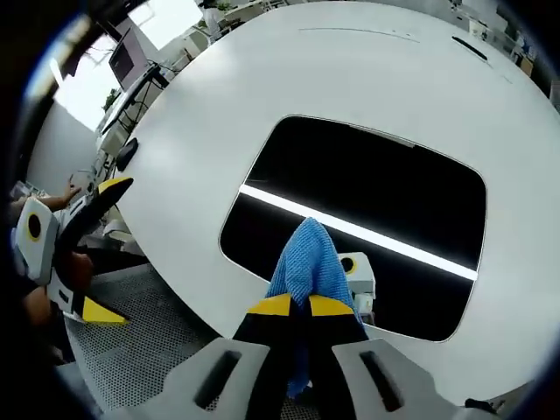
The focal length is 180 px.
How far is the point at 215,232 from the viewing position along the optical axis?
0.178 meters

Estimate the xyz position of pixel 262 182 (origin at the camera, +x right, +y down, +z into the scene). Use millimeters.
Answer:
(-25, -28, 172)

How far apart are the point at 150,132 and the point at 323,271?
48.3cm

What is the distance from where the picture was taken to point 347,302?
0.101 meters

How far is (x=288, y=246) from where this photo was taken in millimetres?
115

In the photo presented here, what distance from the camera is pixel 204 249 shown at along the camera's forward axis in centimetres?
17.6

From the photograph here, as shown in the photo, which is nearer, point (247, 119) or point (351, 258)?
point (351, 258)

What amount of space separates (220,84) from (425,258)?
0.410 meters

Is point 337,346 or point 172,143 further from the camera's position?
point 172,143

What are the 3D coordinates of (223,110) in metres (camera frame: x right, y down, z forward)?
(-0.101, -0.157, 0.242)

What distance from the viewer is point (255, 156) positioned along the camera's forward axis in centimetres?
19.0

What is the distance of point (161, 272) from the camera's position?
186 mm

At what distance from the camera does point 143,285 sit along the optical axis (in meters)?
0.180

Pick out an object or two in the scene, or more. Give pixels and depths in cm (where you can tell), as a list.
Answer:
- round white table (289, 79): 22.4 cm
- dark rectangular mirror (376, 210)
- blue cleaning cloth (304, 262): 10.6 cm

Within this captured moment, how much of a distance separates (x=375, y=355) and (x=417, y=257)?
0.311ft

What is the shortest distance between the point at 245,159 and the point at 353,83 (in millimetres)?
173

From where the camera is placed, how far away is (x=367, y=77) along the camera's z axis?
187 millimetres

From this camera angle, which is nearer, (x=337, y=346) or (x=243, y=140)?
(x=337, y=346)
